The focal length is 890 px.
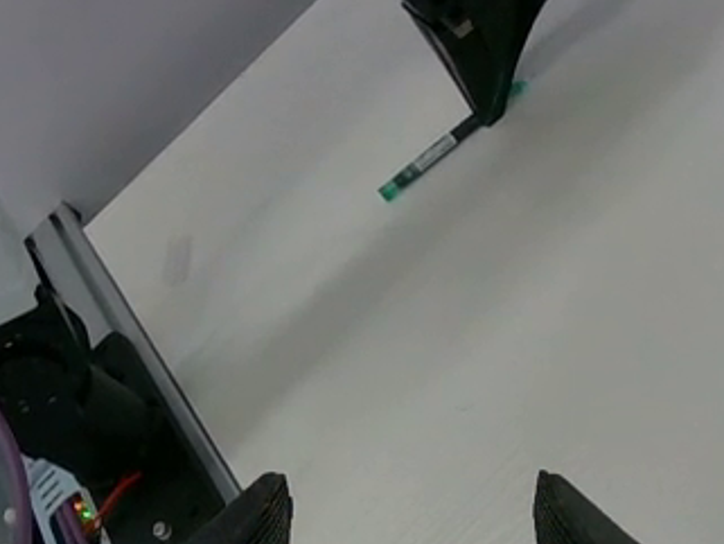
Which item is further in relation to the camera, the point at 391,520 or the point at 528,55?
the point at 528,55

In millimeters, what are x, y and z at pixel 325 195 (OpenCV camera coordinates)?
(-23, -51, 611)

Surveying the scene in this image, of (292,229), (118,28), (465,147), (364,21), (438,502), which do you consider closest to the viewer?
(438,502)

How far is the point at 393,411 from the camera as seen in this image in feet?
1.552

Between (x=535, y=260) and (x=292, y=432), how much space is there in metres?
0.168

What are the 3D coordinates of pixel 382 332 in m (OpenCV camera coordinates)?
(0.012, 0.036, 0.511)

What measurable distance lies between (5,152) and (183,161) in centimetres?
15.4

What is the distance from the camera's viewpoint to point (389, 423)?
470 mm

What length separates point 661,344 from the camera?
16.12 inches

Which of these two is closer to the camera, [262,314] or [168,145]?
[262,314]

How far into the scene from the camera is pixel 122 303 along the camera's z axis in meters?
0.664

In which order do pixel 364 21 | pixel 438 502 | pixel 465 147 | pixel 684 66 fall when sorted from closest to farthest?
pixel 438 502 < pixel 684 66 < pixel 465 147 < pixel 364 21

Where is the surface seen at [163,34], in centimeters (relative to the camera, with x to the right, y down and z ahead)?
(-16.5, -19.7, 77.9)

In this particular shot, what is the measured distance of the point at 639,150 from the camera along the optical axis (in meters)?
0.486

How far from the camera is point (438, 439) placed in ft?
1.468

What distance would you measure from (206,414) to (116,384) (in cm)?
5.7

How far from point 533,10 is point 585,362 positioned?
0.698 ft

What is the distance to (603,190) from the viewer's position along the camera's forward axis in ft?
1.587

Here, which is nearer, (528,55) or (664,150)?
(664,150)

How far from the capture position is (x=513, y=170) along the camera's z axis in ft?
1.737

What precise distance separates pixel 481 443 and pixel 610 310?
0.093 metres

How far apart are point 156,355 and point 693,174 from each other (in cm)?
36.4

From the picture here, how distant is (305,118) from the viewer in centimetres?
67.4
